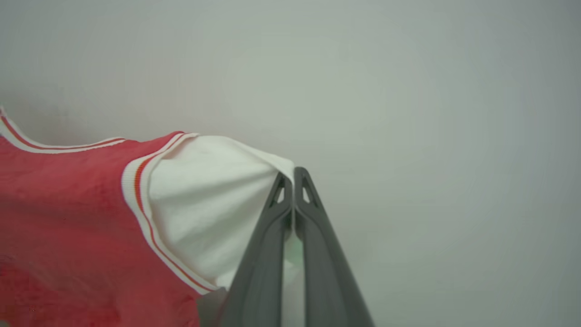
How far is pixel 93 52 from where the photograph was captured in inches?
7.90

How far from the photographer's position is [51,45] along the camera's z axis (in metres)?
0.20

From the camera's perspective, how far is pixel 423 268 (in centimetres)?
29.0

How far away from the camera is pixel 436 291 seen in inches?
12.24

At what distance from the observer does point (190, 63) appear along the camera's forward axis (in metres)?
0.20

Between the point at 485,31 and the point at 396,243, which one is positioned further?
the point at 396,243

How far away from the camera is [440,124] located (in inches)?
7.72

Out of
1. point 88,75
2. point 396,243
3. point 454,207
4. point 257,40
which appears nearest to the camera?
point 257,40

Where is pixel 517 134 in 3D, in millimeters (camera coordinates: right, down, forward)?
(208, -24, 192)

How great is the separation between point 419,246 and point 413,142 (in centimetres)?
14.7

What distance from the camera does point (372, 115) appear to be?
7.82 inches

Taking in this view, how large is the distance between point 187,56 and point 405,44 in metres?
0.20

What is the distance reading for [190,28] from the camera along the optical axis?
18.9 centimetres

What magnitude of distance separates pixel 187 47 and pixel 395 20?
0.654 ft

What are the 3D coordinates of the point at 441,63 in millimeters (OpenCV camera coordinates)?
(139, -89, 197)

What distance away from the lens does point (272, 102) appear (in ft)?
0.67

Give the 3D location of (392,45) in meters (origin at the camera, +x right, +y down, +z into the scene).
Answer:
(0.098, -0.110, 0.208)

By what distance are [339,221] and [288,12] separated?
23.0 centimetres

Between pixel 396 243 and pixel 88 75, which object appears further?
pixel 396 243

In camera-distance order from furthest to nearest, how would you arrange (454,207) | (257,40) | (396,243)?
(396,243)
(454,207)
(257,40)

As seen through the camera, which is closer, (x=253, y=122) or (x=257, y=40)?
(x=257, y=40)

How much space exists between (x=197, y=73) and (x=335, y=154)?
0.493ft

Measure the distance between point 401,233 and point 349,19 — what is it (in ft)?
0.81
